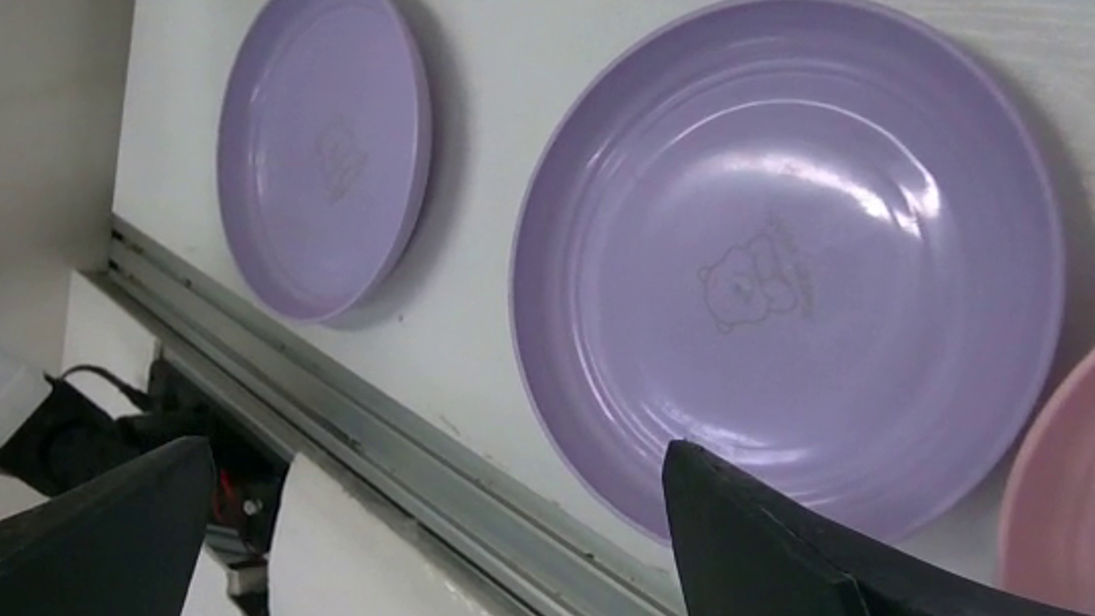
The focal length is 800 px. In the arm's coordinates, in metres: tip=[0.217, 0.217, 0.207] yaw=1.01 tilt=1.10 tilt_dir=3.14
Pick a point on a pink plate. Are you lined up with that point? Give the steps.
Pink plate: pixel (1047, 513)
Where the gripper would land if it went straight down: (831, 405)
Gap right in the image ≈ 0.065 m
Gap up in the image ≈ -0.028 m
Image right, in the arm's axes = (cos(yaw), sin(yaw)) = (cos(1.01), sin(1.01)) = (0.532, 0.847)
Image up, in the arm's axes = (-sin(yaw), cos(yaw)) = (-0.847, 0.532)
Move = gap right × image right + gap up × image up = 0.065 × (0.532, 0.847) + (-0.028) × (-0.847, 0.532) = (0.058, 0.040) m
Goal = tip + move = (0.217, 0.217) + (0.058, 0.040) = (0.275, 0.257) m
Distance to move = √(0.058² + 0.040²) = 0.070 m
Lined up (within 0.02 m)? 0.070 ≥ 0.02, so no
